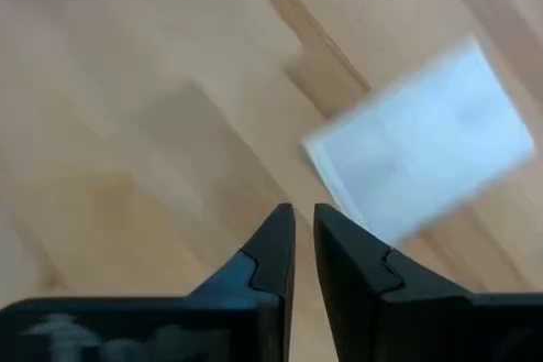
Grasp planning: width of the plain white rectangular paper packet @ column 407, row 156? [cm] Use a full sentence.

In reality, the plain white rectangular paper packet @ column 407, row 156 is 5.5 cm wide.

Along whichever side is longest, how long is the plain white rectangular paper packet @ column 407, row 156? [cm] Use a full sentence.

The real-world length of the plain white rectangular paper packet @ column 407, row 156 comes to approximately 8.4 cm.

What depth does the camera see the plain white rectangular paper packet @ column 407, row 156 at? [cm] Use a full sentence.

Along the camera's viewing axis, the plain white rectangular paper packet @ column 407, row 156 is 14.5 cm out.

